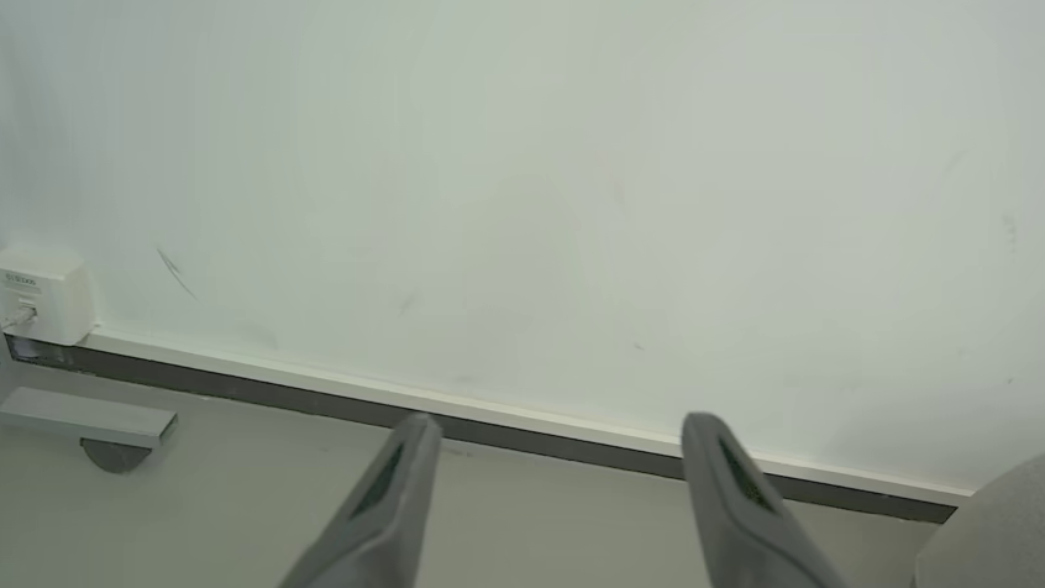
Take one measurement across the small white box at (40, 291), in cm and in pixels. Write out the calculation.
Real size ≈ 10.8 cm
Edge pixels: (30, 249), (52, 342)
Apparent size = √((52 − 30)² + (342 − 249)²) = 96 px
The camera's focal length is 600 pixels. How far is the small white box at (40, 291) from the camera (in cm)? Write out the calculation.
Depth = focal length × real size / apparent size = 600 × 10.8 / 96 = 67.5 cm
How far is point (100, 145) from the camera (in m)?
0.611
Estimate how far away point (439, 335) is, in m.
0.738
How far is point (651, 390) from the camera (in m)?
0.784
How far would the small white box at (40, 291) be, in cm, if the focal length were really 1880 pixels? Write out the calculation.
Depth = focal length × real size / apparent size = 1880 × 10.8 / 96 = 211.5 cm
